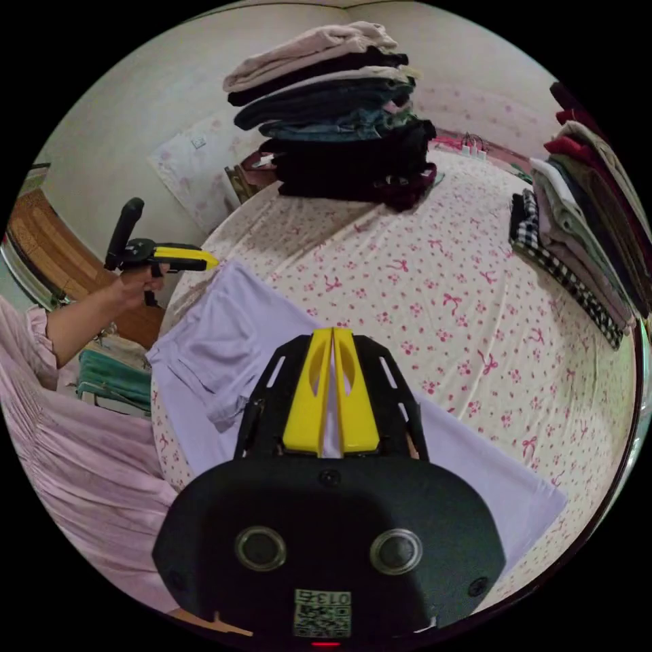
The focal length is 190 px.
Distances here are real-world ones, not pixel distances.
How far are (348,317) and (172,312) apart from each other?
0.506 m

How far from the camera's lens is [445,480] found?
41 mm

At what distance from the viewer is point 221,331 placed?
0.358m

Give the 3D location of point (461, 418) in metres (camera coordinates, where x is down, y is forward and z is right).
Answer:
(0.116, 0.200, 0.180)

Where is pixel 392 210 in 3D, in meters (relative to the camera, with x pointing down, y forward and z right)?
(-0.302, 0.405, 0.165)

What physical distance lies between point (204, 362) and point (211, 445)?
0.162 m

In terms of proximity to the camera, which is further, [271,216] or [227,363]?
[271,216]

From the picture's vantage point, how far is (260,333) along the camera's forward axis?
0.332 m

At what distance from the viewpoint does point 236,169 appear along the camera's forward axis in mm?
1134

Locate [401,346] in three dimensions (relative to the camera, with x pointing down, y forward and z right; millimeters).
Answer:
(21, 265, 110)

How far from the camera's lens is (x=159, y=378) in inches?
13.83

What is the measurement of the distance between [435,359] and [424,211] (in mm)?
380

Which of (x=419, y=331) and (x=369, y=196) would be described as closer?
(x=419, y=331)

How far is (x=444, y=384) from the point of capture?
0.226 metres

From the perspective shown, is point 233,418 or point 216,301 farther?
point 216,301

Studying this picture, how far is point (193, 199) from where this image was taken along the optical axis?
1.353 meters

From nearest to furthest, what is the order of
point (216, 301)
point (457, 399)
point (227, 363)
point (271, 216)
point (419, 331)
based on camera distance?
point (457, 399) < point (419, 331) < point (227, 363) < point (216, 301) < point (271, 216)

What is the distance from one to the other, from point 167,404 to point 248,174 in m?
2.087

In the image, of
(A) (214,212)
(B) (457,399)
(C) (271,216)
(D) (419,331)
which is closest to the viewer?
(B) (457,399)

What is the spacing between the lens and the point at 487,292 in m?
0.264

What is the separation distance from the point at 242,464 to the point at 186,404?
1.239 feet

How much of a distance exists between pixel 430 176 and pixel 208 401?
767mm

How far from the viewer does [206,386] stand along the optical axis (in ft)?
1.020
